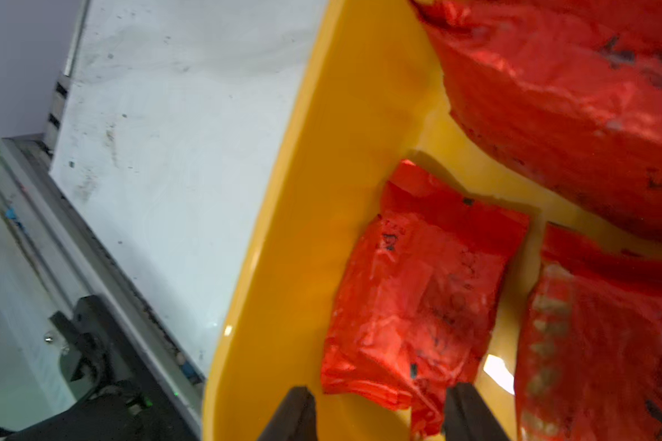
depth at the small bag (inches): 5.3
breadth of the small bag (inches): 2.4
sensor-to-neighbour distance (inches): 3.8
